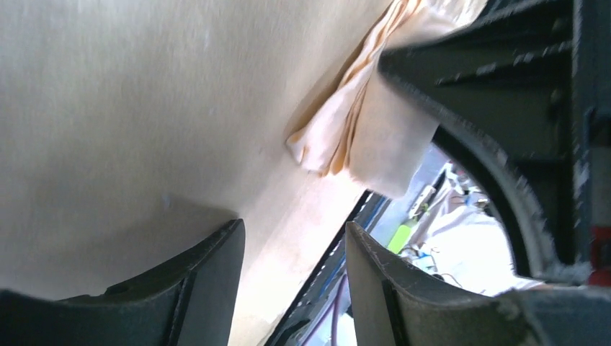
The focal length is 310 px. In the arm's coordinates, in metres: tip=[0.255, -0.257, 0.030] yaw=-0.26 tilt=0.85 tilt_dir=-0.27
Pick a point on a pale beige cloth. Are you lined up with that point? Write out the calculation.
Pale beige cloth: at (365, 136)
Where the gripper would land, going straight down: (262, 200)
Gap right in the image ≈ 0.054 m
Gap up in the image ≈ 0.020 m
Image right, in the arm's axes = (cos(yaw), sin(yaw)) = (cos(-0.26), sin(-0.26)) = (0.966, -0.257)
Image up, in the arm's axes = (-sin(yaw), cos(yaw)) = (0.257, 0.966)
Move = gap right × image right + gap up × image up = 0.054 × (0.966, -0.257) + 0.020 × (0.257, 0.966) = (0.057, 0.005) m
New position = tip + move = (0.255, -0.257) + (0.057, 0.005) = (0.312, -0.252) m
Distance to move = √(0.057² + 0.005²) = 0.057 m
Lined up (within 0.02 m)? 0.057 ≥ 0.02, so no
